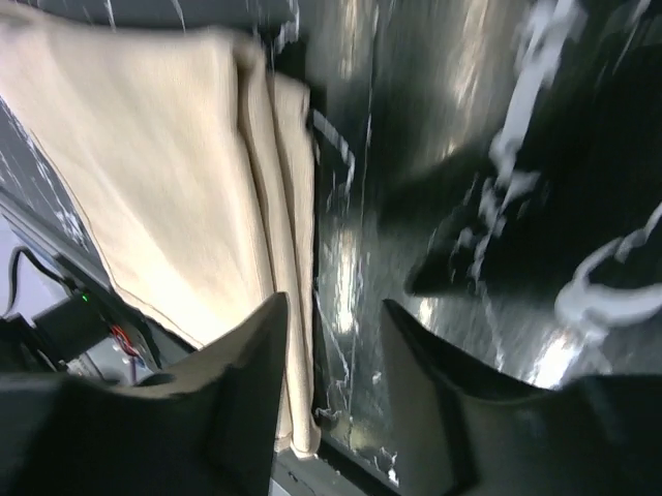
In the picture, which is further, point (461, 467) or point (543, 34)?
point (543, 34)

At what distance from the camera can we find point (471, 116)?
10.3 centimetres

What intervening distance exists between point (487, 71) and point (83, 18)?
0.652 ft

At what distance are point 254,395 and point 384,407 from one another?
13.4 centimetres

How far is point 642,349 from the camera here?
0.11 meters

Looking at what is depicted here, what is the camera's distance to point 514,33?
8.8 centimetres

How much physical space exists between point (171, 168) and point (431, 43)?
5.65 inches

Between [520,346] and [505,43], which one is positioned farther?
[520,346]

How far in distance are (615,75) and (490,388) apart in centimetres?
6.7

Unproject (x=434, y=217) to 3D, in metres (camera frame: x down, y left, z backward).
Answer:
(-0.011, -0.031, -0.126)

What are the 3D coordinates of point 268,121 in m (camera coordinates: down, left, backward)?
(-0.045, 0.023, -0.139)

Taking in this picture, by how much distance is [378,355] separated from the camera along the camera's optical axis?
0.602 feet

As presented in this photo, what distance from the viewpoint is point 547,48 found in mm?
86

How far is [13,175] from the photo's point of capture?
445 mm

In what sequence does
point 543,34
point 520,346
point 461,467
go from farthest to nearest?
point 520,346 → point 543,34 → point 461,467

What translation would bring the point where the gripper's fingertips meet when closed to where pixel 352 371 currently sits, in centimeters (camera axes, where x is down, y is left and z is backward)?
(4.1, -1.0, -5.5)

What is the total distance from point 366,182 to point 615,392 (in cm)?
11.0

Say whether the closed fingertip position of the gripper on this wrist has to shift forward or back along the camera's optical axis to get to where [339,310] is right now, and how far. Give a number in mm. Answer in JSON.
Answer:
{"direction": "forward", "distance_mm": 34}

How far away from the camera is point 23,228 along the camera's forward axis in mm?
568

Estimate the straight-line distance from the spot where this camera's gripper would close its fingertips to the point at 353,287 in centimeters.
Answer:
2.3

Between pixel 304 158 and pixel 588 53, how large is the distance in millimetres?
88

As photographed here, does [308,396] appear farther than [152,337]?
No

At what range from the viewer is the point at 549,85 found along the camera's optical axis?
3.50 inches

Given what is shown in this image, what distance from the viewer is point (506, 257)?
0.385ft

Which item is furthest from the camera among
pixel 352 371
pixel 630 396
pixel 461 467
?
pixel 352 371

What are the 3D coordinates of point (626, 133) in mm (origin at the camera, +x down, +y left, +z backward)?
(-25, -62, -85)

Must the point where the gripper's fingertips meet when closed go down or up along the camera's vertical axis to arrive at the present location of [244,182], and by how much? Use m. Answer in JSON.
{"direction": "up", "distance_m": 0.046}
